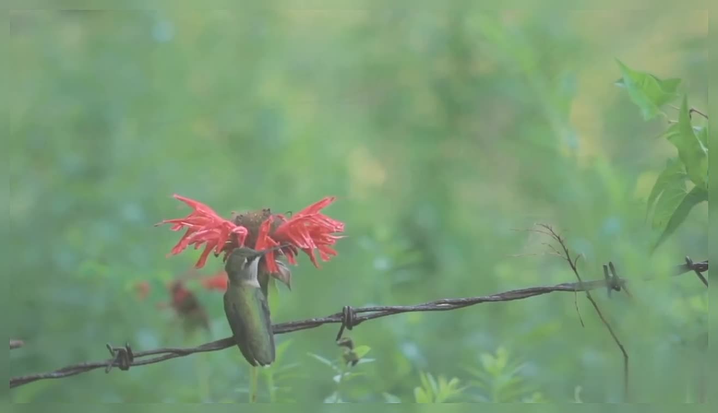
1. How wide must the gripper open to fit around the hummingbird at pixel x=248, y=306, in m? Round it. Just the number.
0.03
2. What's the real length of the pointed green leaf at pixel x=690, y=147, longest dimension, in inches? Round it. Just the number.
2
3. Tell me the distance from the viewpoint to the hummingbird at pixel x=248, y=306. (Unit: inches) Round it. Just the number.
29
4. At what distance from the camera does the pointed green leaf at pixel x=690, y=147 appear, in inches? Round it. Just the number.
27
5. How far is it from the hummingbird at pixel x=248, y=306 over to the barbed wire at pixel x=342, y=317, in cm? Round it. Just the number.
6
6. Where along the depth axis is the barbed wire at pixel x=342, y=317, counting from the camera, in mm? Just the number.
736
